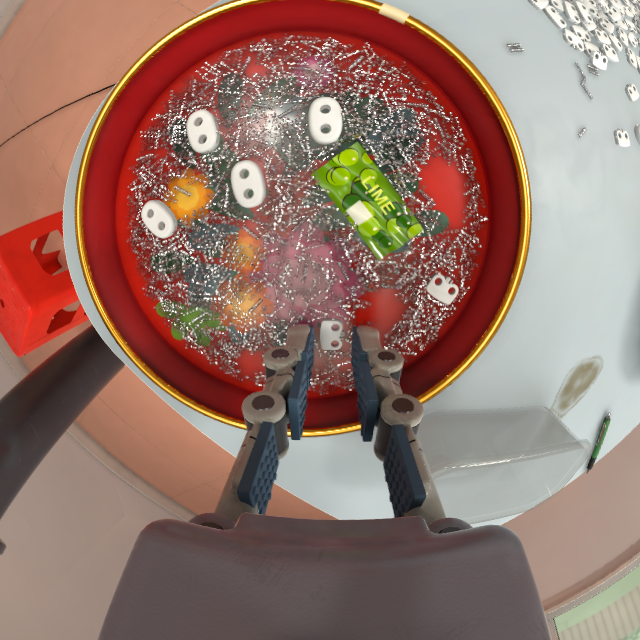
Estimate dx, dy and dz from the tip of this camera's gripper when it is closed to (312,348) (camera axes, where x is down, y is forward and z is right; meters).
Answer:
(-0.005, 0.013, -0.010)

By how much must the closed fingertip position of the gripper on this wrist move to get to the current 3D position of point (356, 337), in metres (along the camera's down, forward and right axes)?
(-0.012, 0.001, 0.011)

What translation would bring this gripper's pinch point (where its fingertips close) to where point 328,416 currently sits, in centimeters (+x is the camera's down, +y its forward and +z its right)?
(4.0, 3.5, -0.1)

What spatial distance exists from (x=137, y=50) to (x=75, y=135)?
0.40 meters

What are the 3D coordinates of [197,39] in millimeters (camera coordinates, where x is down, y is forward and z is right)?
(-140, 85, -61)

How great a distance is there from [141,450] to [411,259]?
1.78 meters

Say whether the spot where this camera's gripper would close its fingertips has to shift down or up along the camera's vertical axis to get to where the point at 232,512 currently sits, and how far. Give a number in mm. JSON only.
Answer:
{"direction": "down", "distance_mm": 30}

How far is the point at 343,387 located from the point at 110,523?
76.53 inches

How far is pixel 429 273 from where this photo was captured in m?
0.14

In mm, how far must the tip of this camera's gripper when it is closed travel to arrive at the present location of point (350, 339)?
30

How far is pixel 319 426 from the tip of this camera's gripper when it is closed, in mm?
54

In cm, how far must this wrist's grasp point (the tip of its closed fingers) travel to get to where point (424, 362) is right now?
6.3

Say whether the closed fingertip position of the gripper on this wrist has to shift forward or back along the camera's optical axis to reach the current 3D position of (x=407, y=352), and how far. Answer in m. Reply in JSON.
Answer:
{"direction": "forward", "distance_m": 0.025}

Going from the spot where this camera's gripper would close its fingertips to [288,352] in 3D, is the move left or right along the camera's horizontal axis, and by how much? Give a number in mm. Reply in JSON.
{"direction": "left", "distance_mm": 20}

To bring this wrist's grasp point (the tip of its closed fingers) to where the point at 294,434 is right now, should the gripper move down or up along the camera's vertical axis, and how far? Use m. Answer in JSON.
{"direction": "down", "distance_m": 0.023}

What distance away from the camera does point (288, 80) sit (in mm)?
104

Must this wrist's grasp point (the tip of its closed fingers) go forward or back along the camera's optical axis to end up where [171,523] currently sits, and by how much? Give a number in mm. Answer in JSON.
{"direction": "back", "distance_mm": 98}

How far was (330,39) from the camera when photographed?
0.10 meters

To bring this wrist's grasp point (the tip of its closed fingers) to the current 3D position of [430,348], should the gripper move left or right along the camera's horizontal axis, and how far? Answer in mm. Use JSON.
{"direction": "right", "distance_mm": 61}

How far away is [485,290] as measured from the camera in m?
0.14
